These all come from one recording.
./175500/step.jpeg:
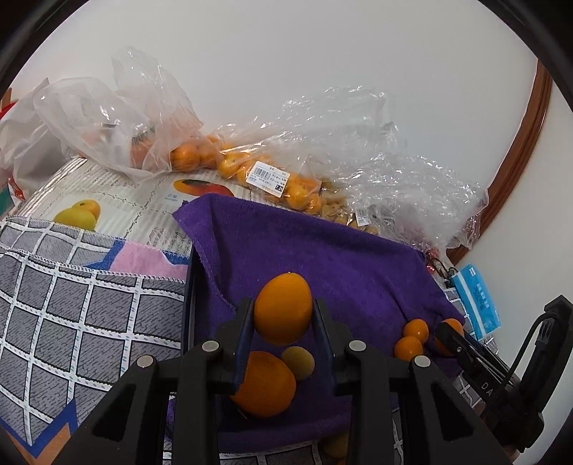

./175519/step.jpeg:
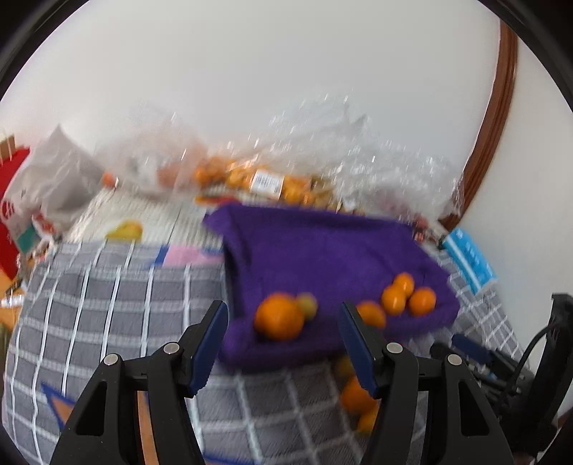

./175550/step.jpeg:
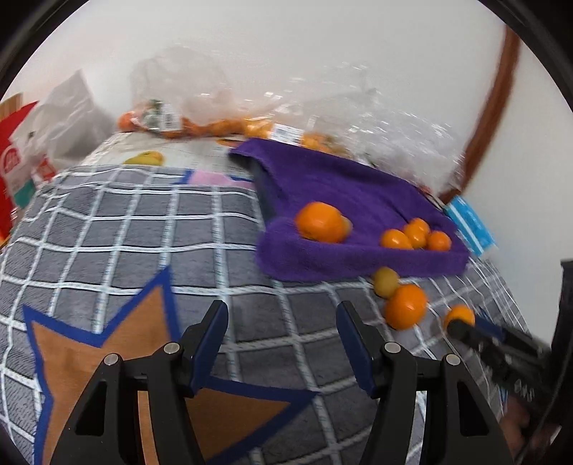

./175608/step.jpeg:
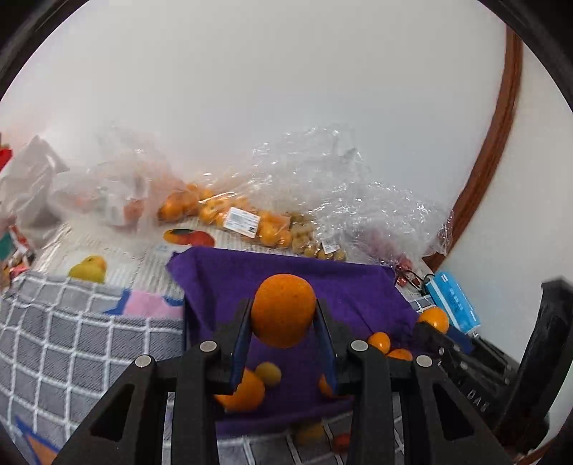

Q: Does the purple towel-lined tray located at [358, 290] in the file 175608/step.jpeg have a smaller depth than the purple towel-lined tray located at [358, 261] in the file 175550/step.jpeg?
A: No.
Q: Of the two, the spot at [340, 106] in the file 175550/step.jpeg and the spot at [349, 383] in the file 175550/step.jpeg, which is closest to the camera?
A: The spot at [349, 383] in the file 175550/step.jpeg.
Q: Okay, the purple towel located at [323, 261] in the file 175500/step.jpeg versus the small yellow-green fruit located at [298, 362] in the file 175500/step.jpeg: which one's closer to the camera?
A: The small yellow-green fruit.
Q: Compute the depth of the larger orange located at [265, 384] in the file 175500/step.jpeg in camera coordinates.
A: 9.8 cm.
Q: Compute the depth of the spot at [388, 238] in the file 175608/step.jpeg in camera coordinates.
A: 38.1 cm.
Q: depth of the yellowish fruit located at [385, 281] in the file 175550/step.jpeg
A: 17.9 cm.
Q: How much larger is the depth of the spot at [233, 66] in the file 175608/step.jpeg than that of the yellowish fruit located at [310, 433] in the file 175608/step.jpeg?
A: 13.0 cm.
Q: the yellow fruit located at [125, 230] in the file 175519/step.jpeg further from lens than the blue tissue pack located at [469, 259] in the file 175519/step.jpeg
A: No.
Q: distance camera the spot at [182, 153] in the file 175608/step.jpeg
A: 35.2 cm.
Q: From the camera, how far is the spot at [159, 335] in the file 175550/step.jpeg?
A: 10.6 cm.
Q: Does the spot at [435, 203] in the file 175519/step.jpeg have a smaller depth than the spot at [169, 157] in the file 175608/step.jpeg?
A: No.
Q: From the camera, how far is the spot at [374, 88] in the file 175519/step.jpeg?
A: 35.6 cm.
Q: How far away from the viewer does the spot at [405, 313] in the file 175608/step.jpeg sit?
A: 30.6 cm.
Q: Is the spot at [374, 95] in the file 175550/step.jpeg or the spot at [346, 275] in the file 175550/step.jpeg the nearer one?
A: The spot at [346, 275] in the file 175550/step.jpeg.
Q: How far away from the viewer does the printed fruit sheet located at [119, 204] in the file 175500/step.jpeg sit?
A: 18.7 cm.
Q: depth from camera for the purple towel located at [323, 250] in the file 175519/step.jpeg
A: 31.3 cm.
